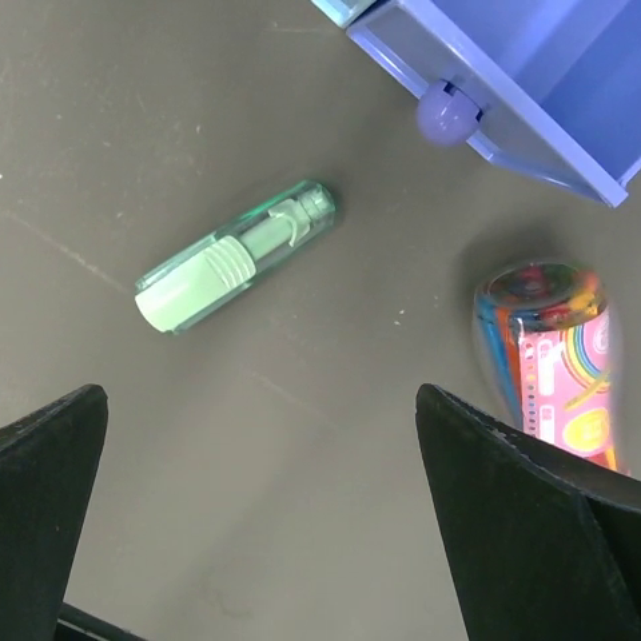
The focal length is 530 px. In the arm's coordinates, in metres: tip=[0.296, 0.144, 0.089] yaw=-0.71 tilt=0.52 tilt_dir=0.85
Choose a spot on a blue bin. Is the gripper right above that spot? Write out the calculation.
Blue bin: pixel (581, 86)
Going straight down, the gripper lands at: (262, 309)
Offset right in the image ≈ 0.104 m
Offset up in the image ≈ 0.086 m
Image right, in the arm's axes = (cos(yaw), sin(yaw)) = (cos(-0.71), sin(-0.71)) = (0.758, -0.652)
Image up, in the arm's axes = (-sin(yaw), cos(yaw)) = (0.652, 0.758)
Move = offset right * image right + offset up * image up = 0.104 * (0.758, -0.652) + 0.086 * (0.652, 0.758) = (0.135, -0.003) m
New position = tip + move = (0.296, 0.144) + (0.135, -0.003) = (0.431, 0.141) m
Distance to move = sqrt(0.135^2 + (-0.003)^2) = 0.135 m
Lined up (within 0.02 m)? 0.135 >= 0.02, so no
